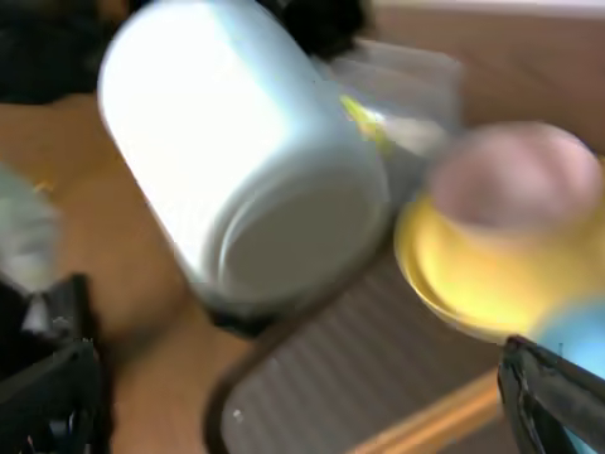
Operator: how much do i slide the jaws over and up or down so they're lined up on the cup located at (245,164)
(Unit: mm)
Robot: 12 millimetres left, 42 millimetres up.
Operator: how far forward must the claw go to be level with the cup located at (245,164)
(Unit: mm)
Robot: 28 millimetres.
